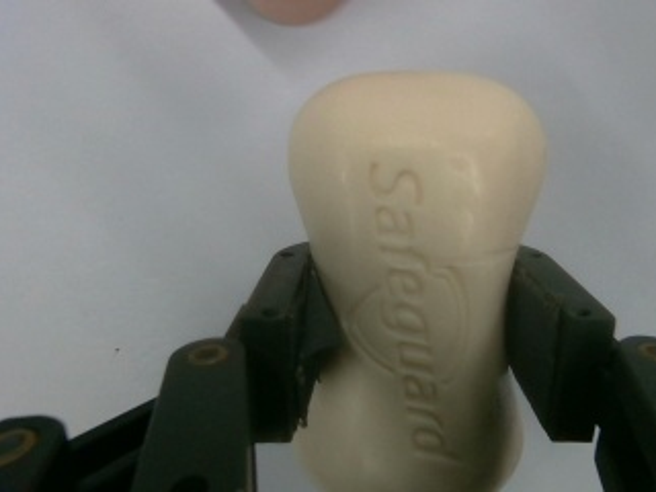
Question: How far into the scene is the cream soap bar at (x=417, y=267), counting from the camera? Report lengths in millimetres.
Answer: Approximately 80 mm.

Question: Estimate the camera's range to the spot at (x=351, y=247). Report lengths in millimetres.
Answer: Approximately 83 mm.

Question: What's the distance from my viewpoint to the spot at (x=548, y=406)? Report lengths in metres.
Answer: Approximately 0.073 m.

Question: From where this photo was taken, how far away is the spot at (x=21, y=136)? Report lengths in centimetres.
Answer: Approximately 15.6 cm.

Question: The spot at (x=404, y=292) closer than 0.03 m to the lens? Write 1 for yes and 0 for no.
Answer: 0

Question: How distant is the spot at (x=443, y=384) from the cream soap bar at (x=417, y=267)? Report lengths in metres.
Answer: Approximately 0.023 m.

